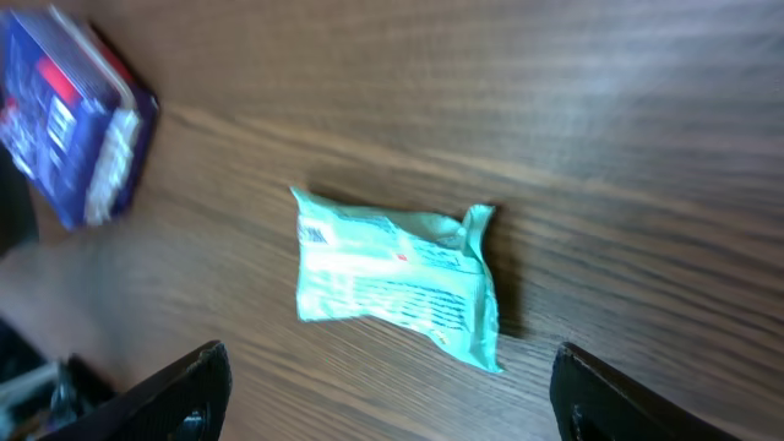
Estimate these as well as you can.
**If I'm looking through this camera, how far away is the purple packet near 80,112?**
271 millimeters

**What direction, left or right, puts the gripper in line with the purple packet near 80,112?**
left

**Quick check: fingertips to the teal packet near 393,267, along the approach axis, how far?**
89 millimeters

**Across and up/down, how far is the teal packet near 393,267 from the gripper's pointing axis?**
2 millimeters right / 28 millimeters down

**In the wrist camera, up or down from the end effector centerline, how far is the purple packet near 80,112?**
25 millimeters up

